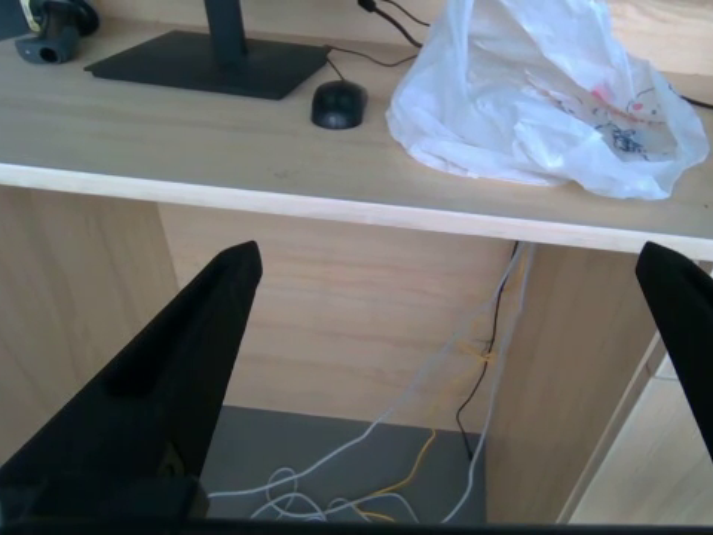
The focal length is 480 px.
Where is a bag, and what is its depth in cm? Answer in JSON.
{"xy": [528, 104], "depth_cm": 34.7}
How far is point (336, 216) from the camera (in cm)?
38.7
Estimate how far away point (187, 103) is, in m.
0.50
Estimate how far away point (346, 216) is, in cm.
38.6
